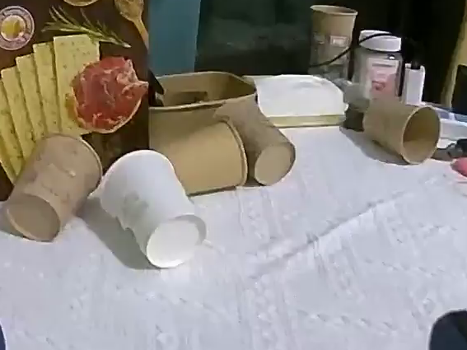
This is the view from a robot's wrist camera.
Operator: From the camera's view, to catch the white cup at pixel (145, 195) before it topples sideways into the plain brown paper cup at pixel (58, 176), put the support on its left or right side?
Robot: Left.
Operator: Tracing a straight line with your finger from the white cup at pixel (145, 195) toward the plain brown paper cup at pixel (58, 176), do you move right or left?
Robot: Left.
